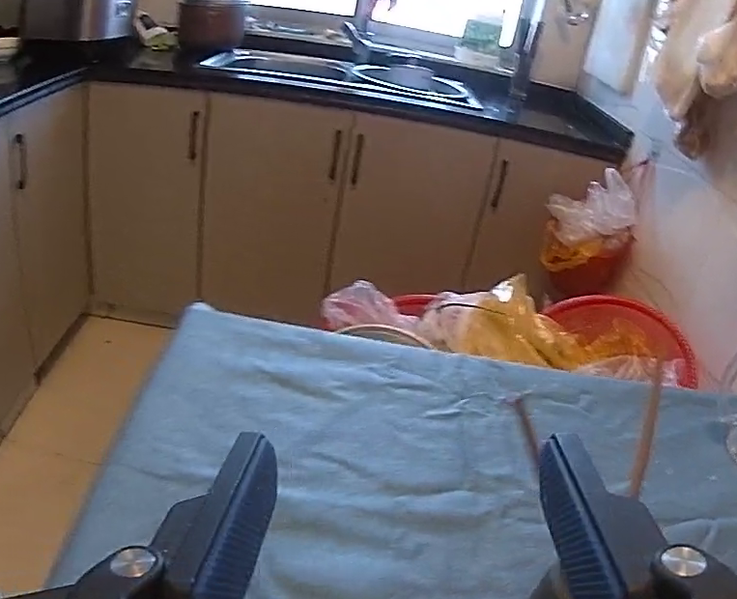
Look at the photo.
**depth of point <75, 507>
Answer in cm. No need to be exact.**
112 cm.

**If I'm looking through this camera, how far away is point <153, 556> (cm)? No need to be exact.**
8 cm.

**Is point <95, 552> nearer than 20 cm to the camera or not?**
No.

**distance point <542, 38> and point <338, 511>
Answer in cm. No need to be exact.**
175 cm.

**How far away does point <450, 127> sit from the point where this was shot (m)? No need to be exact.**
1.40 m.

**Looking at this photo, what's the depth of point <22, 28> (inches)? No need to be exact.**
50 in.

